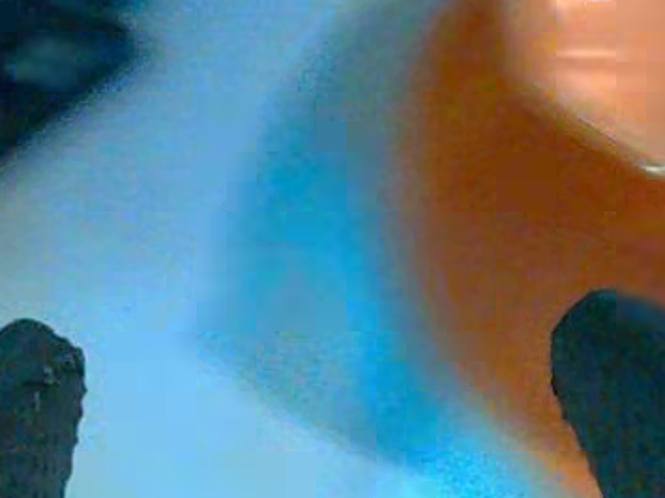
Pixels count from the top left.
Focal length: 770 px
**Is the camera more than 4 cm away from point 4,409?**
Yes.

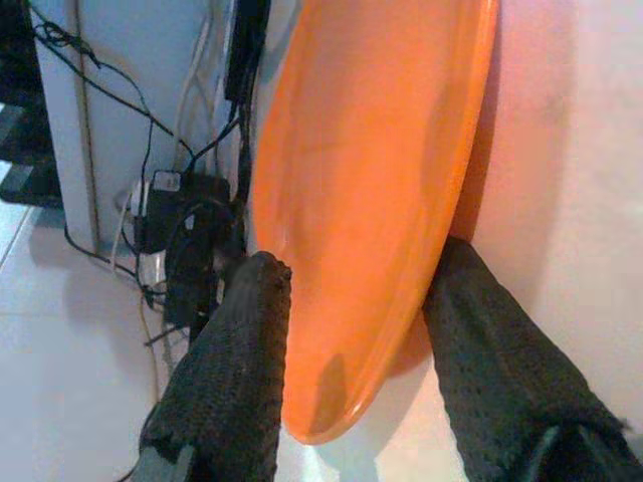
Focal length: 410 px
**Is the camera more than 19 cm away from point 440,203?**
No.

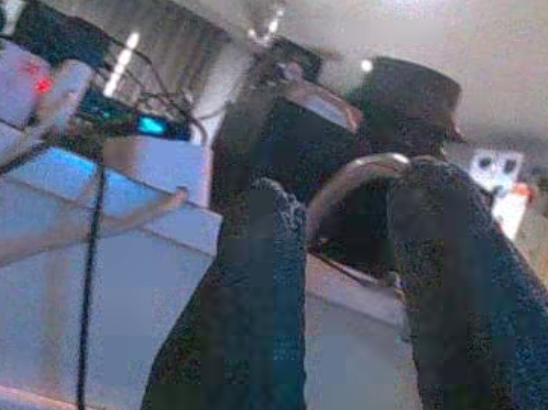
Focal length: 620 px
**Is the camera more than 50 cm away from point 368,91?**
Yes.

